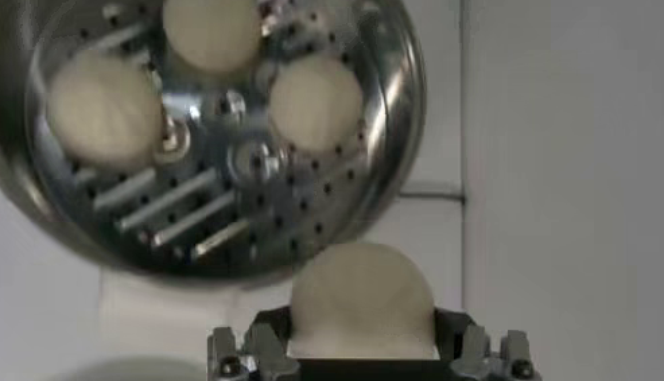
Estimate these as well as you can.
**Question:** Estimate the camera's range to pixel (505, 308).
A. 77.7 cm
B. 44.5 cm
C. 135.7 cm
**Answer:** B

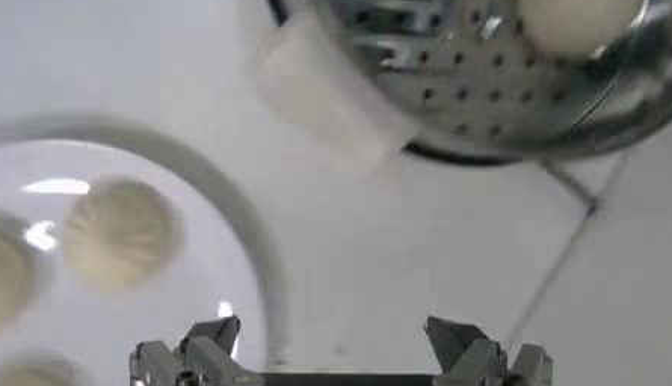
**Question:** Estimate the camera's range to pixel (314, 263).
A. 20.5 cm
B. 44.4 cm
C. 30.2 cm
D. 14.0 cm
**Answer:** B

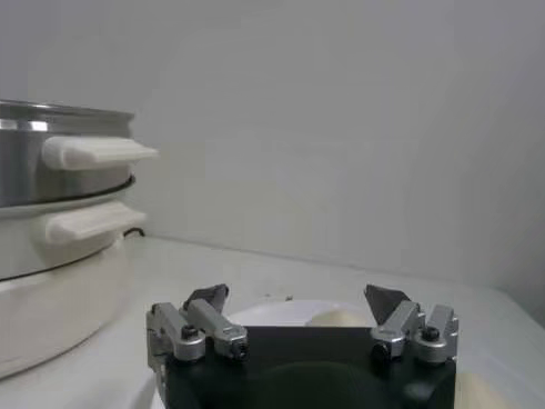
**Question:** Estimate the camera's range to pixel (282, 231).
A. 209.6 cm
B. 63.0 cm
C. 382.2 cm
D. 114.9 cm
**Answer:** B

